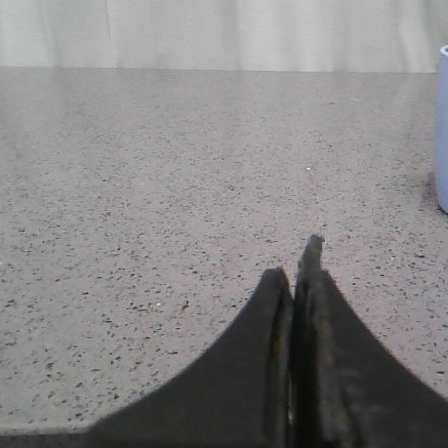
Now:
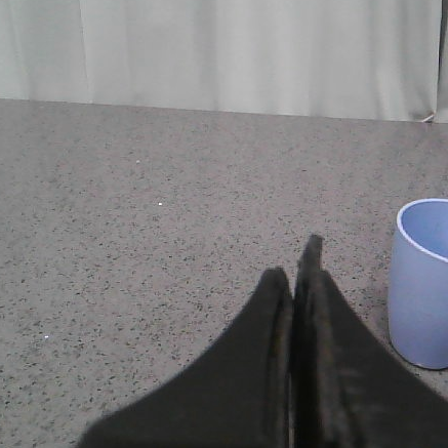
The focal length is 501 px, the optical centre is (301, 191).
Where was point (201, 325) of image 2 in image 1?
[233, 200]
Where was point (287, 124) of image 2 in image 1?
[311, 77]
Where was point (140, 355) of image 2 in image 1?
[170, 220]
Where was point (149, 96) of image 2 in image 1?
[172, 58]
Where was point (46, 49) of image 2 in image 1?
[71, 14]
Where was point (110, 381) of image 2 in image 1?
[138, 237]
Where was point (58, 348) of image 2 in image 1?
[84, 216]
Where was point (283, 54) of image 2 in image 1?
[304, 8]
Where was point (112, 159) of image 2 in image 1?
[136, 100]
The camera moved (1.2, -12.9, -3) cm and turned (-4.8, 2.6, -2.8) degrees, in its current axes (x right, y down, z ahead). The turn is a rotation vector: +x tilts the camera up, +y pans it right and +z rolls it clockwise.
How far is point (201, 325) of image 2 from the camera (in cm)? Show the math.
Same point in image 1: (233, 200)
Lens distortion: small
Without the rotation = (233, 200) rotated by (4.8, -2.6, 2.8) degrees = (210, 154)
Parallax in y = 154 - 325 = -171 px
Pixels from centre = 154 - 191 = -37 px
Depth = (focal length * move down - pixels from centre * move ahead) / parallax = (501 * (-12.9) - (-37) * (-3)) / (-171) = (-6462.9 - 111) / (-171) = -6573.9 / (-171) = 38.4 cm
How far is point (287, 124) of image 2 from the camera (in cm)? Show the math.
Same point in image 1: (311, 77)
Lens distortion: small
Without the rotation = (311, 77) rotated by (4.8, -2.6, 2.8) degrees = (295, 32)
Parallax in y = 32 - 124 = -92 px
Pixels from centre = 32 - 191 = -159 px
Depth = (focal length * move down - pixels from centre * move ahead) / parallax = (501 * (-12.9) - (-159) * (-3)) / (-92) = (-6462.9 - 477) / (-92) = -6939.9 / (-92) = 75.4 cm
